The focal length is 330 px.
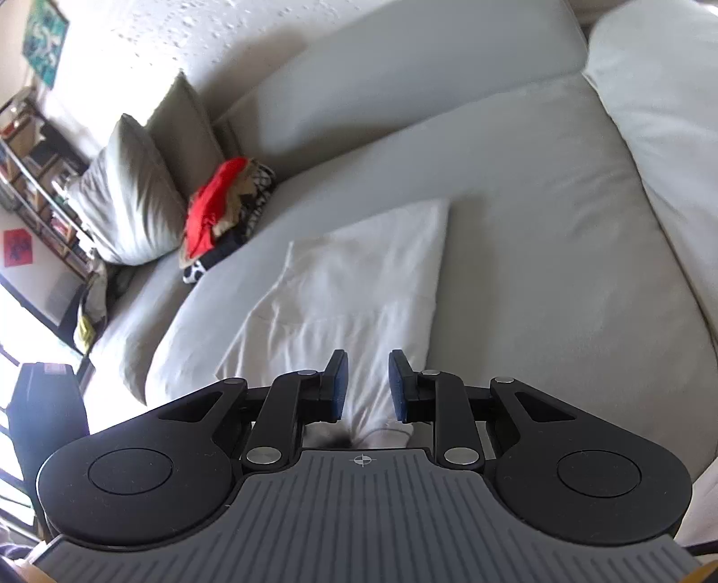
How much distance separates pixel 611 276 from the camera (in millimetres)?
174

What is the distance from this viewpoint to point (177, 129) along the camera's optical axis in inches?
28.05

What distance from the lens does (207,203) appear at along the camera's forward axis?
0.608 meters

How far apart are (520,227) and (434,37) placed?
45.2 centimetres

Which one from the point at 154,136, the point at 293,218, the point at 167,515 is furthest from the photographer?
the point at 154,136

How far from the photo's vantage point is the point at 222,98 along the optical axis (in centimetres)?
82.0

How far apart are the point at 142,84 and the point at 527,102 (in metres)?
1.197

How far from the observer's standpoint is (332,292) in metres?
0.319

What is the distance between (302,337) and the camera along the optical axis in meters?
0.286

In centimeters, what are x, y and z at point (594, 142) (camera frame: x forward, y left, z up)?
(26.7, -24.2, 15.1)

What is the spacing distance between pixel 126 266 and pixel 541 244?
1472mm

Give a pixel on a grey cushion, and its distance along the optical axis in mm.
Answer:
(126, 197), 746 mm

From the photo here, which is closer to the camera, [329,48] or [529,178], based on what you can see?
[529,178]

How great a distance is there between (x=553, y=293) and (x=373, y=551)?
20.2cm

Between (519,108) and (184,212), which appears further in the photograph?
(184,212)

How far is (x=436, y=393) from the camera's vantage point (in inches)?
3.35

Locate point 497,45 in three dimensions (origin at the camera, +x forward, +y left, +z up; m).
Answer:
(0.426, -0.225, 0.409)

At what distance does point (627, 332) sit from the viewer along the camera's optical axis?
0.146 metres
